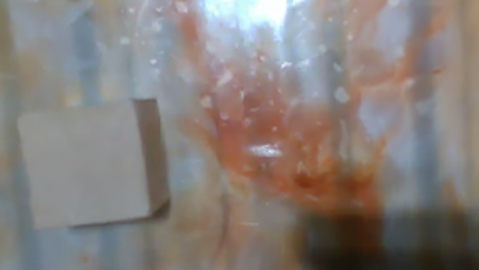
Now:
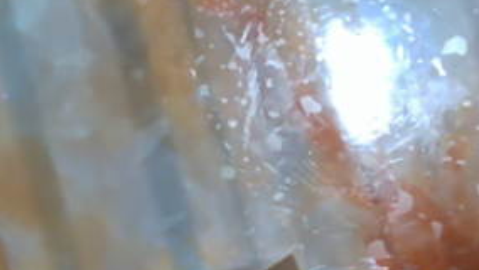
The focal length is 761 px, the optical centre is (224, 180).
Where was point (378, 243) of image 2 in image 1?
[208, 98]
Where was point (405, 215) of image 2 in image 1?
[226, 84]
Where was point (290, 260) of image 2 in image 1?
[154, 101]
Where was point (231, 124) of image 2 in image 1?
[131, 10]
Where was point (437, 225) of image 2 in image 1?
[242, 92]
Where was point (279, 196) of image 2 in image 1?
[154, 61]
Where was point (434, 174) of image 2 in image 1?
[246, 63]
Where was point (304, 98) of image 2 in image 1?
[178, 2]
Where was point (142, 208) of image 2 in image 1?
[66, 54]
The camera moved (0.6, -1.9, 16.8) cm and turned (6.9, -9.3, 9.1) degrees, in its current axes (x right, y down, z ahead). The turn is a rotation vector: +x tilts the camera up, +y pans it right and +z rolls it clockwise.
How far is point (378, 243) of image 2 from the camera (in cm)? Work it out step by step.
In image 1: (208, 98)
Lens distortion: small
With the camera's turn undone = (208, 98) rotated by (-6.9, 9.3, -9.1) degrees = (326, 183)
Disparity in y = 183 - 243 = -60 px
Pixels from centre = 183 - 180 = 3 px
Depth = (focal length * move down - pixels from centre * move ahead) / disparity = (761 * (-1.9) - 3 * 16.8) / (-60) = (-1445.9 - 50.4) / (-60) = -1496.3 / (-60) = 24.9 cm
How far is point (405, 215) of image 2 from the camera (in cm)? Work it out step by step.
In image 1: (226, 84)
Lens distortion: small
With the camera's turn undone = (226, 84) rotated by (-6.9, 9.3, -9.1) degrees = (342, 166)
Disparity in x = 342 - 405 = -63 px
Pixels from centre = 342 - 224 = 118 px
Depth = (focal length * move right - pixels from centre * move ahead) / disparity = (761 * 0.6 - 118 * 16.8) / (-63) = (456.6 - 1982.4) / (-63) = -1525.8 / (-63) = 24.2 cm
